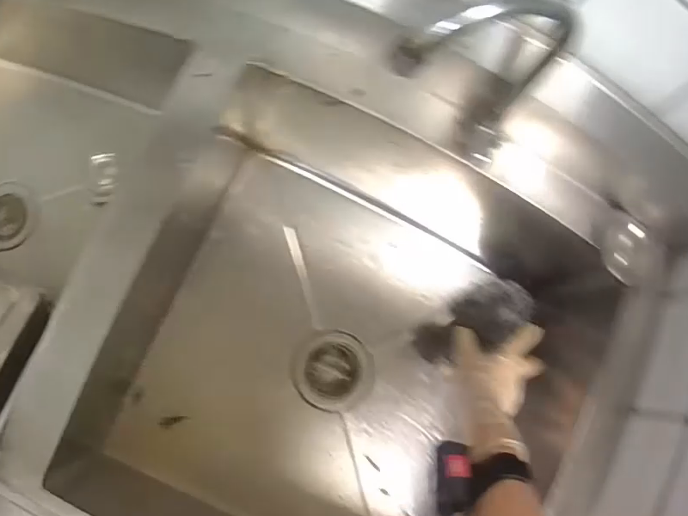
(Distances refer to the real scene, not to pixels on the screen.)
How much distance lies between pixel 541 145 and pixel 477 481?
0.35 metres

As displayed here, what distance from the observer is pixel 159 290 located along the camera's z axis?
687mm

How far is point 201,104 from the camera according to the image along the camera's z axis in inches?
22.10

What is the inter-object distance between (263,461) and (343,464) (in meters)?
0.12

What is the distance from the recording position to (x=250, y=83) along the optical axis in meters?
0.55

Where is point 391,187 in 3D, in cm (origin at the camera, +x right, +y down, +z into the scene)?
(7.1, -10.2, 76.3)

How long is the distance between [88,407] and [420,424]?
1.569 ft

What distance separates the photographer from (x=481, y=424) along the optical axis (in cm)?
50.7

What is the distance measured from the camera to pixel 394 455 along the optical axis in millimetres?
725

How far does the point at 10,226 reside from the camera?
2.292 feet

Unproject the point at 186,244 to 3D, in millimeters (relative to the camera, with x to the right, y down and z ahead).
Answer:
(-214, -21, 705)

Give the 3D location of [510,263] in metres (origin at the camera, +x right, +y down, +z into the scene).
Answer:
(0.254, 0.001, 0.778)

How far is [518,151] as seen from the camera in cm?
55.4

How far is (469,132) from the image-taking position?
54.5 cm

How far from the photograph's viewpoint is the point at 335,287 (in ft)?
2.48
